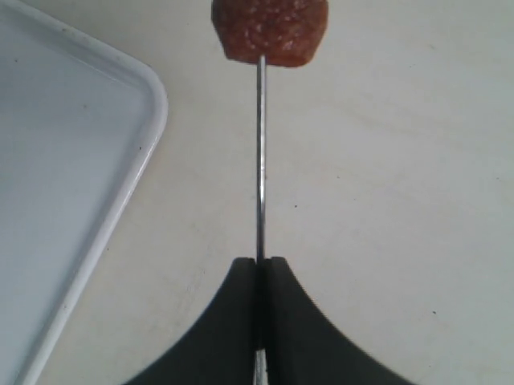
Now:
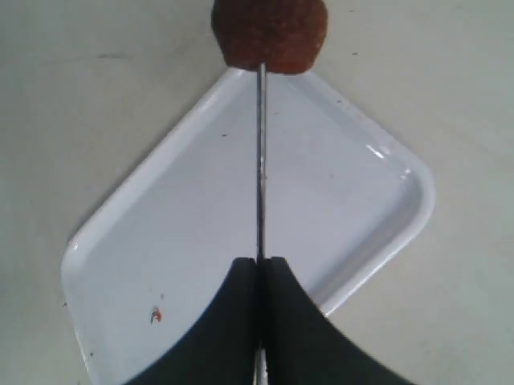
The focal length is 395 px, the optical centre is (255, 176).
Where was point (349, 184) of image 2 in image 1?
[102, 108]
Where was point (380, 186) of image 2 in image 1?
[127, 101]
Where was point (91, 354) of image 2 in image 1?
out of view
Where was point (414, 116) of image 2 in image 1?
[138, 26]
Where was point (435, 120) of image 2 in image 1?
[156, 24]
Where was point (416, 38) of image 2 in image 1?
out of view
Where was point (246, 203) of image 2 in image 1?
[16, 161]
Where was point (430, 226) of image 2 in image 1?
[175, 123]
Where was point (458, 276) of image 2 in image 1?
[205, 157]
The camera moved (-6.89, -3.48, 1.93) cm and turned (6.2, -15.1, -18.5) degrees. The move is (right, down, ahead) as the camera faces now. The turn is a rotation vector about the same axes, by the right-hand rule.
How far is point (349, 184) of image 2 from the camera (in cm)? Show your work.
In image 1: (102, 108)
Lens distortion: small
Without the rotation = (102, 108) rotated by (-6.2, 15.1, 18.5) degrees = (233, 128)
Parallax in x = 233 - 349 = -116 px
Pixels from centre = 233 - 255 = -22 px
Depth = (focal length × move right - pixels from centre × move ahead) / parallax = (395 × (-6.89) - (-22) × 1.93) / (-116) = (-2721.55 - (-42.46)) / (-116) = -2679.09 / (-116) = 23.1 cm
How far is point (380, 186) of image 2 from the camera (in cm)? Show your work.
In image 1: (127, 101)
Lens distortion: small
Without the rotation = (127, 101) rotated by (-6.2, 15.1, 18.5) degrees = (257, 128)
Parallax in x = 257 - 380 = -123 px
Pixels from centre = 257 - 255 = 2 px
Depth = (focal length × move right - pixels from centre × move ahead) / parallax = (395 × (-6.89) - 2 × 1.93) / (-123) = (-2721.55 - 3.86) / (-123) = -2725.41 / (-123) = 22.2 cm
